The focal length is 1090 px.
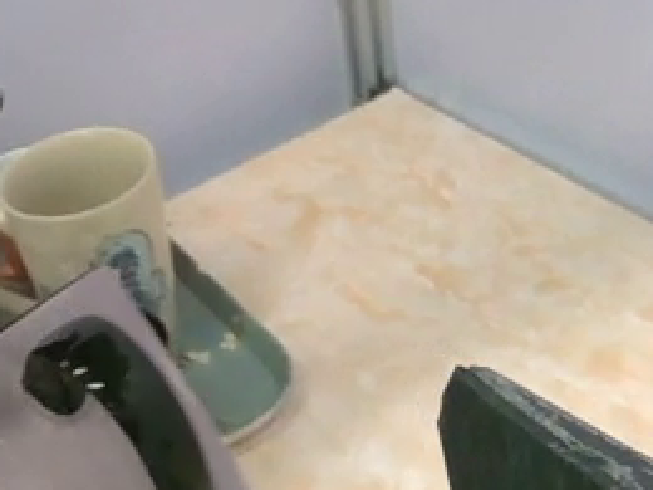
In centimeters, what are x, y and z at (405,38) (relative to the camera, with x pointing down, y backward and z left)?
(-16.8, -90.6, -6.0)

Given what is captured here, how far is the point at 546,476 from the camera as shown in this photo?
11.8 cm

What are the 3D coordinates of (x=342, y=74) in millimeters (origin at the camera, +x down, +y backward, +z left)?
(-147, -952, -10)

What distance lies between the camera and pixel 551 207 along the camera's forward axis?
0.767 meters

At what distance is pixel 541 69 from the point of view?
795mm

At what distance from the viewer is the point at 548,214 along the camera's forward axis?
76.1cm

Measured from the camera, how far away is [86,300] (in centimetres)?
24.8

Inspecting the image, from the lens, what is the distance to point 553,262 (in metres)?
0.722

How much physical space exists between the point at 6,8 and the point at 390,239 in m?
0.312

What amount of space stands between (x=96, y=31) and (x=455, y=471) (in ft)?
2.270

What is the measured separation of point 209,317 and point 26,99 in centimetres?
22.4

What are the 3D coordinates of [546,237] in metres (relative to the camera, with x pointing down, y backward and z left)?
(-0.005, -0.741, -0.139)

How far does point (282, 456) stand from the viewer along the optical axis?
0.611 m

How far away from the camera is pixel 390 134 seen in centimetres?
86.3

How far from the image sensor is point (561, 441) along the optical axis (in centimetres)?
11.9
